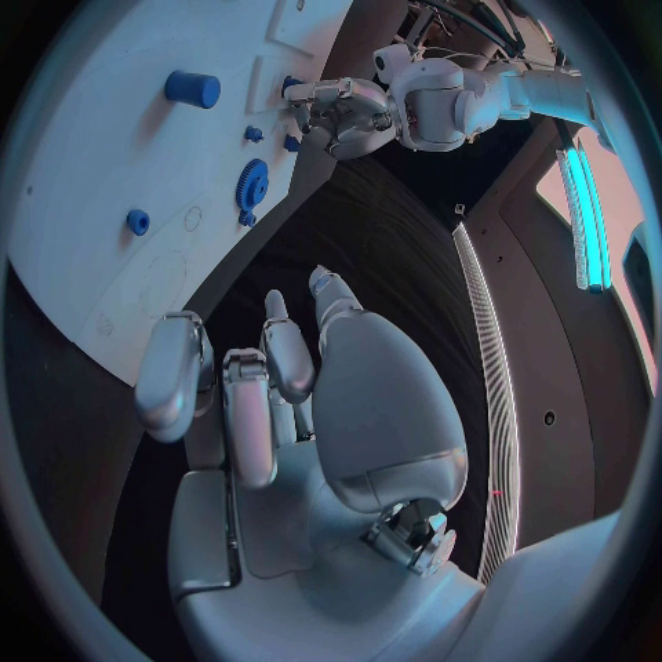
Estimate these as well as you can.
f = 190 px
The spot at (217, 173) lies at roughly 145 mm from the camera.
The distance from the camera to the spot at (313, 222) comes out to 1009 mm.
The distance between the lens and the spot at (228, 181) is 170 mm.
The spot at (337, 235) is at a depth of 1044 mm.
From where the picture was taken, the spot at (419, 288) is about 1176 mm away.
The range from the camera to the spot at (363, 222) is 1226 mm.
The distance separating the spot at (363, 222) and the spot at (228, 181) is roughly 1222 mm.
